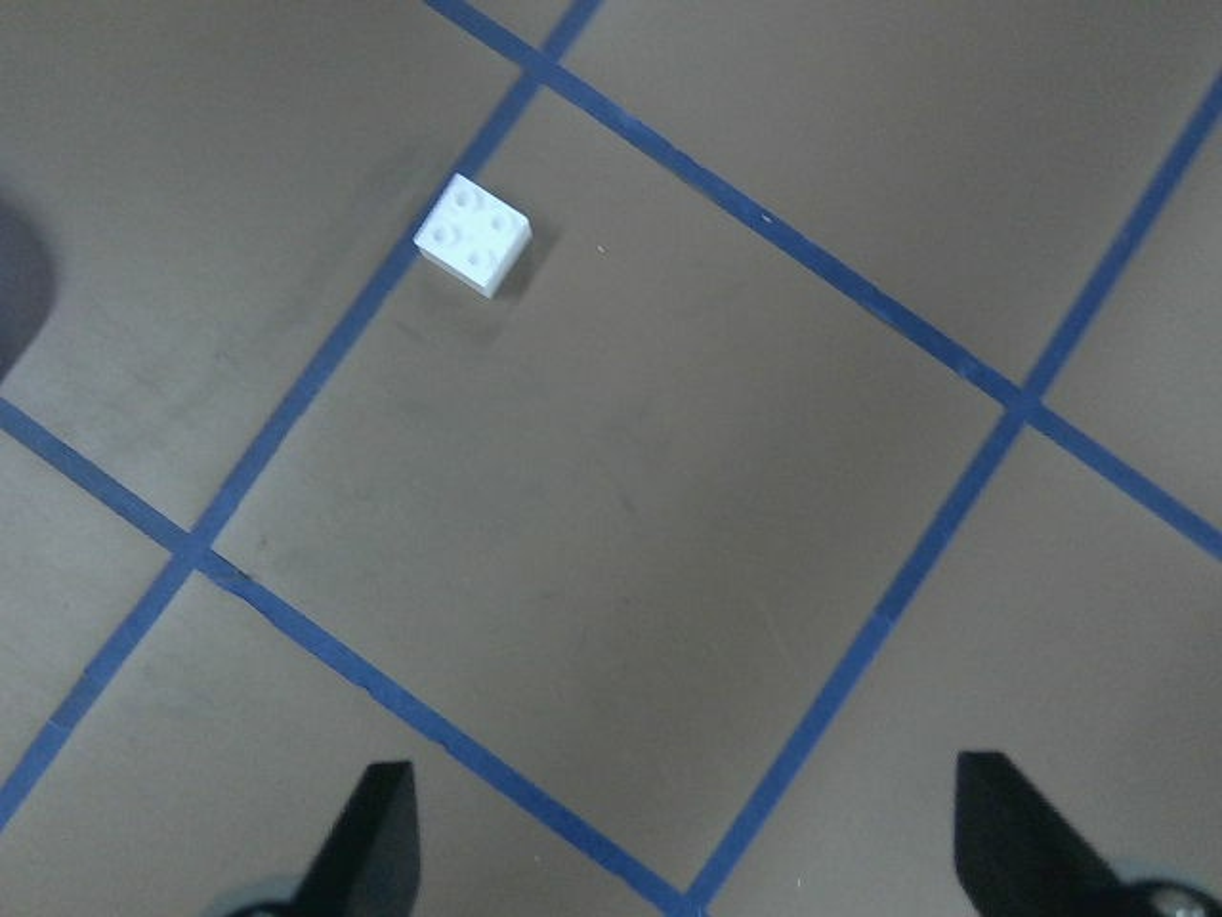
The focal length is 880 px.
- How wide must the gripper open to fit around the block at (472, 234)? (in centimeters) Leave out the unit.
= 3.6
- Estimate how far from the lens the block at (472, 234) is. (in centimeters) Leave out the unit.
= 34.0
